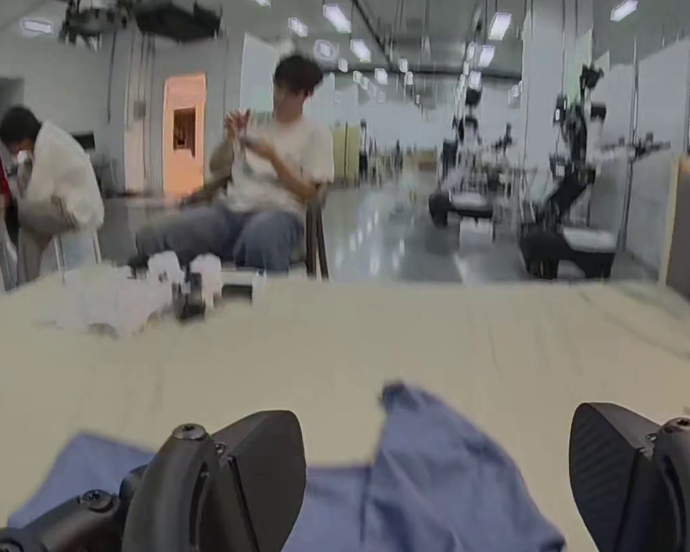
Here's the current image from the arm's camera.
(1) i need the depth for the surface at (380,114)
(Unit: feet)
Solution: 24.0 ft.
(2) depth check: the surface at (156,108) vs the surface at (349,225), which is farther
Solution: The surface at (156,108).
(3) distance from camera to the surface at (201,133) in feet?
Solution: 23.4 ft.
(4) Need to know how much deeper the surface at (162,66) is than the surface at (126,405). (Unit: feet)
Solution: 20.1 ft.
